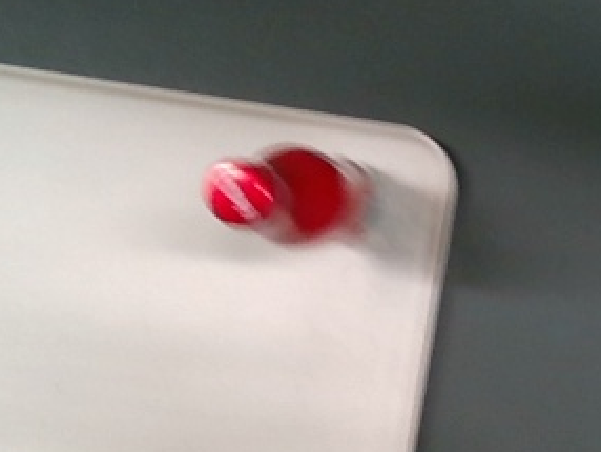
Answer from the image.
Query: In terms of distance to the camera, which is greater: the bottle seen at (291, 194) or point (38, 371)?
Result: point (38, 371)
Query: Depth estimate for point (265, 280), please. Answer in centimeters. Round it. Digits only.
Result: 53
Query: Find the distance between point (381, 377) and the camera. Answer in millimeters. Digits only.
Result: 507
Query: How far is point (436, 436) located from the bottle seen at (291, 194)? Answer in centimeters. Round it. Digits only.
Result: 20
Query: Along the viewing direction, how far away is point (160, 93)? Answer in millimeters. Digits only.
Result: 542
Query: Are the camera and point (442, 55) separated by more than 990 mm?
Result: no
